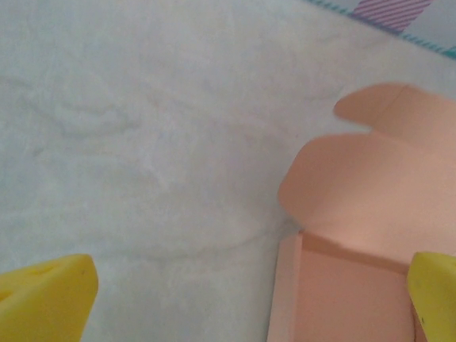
How big is the sideways gap from the hand to the paper box at (x=418, y=183), and which way?
A: 4.9 inches to the right
B: 4.9 inches to the left
A
If the hand keeps moving straight where it points, how far until the fingertips are level with the paper box at (x=418, y=183)?
A: 5.0 inches
B: 10.0 inches
C: 7.1 inches
D: 14.1 inches
A
